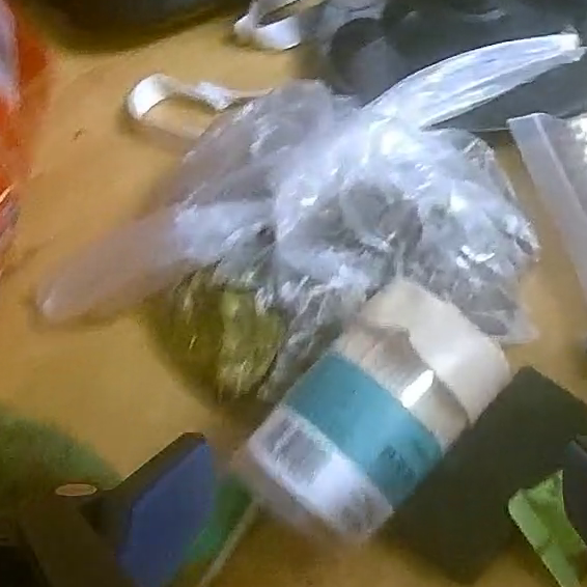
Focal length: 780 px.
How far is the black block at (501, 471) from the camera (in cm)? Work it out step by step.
True size ≈ 7.1 cm
Edges: (422, 565), (570, 391)
Size in pixels = √((570 − 422)² + (565 − 391)²) = 228 px
Distance = focal length × true size ÷ size in pixels = 780 × 7.1 ÷ 228 = 24.3 cm
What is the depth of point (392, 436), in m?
0.209
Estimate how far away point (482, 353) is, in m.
0.223
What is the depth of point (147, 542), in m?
0.108
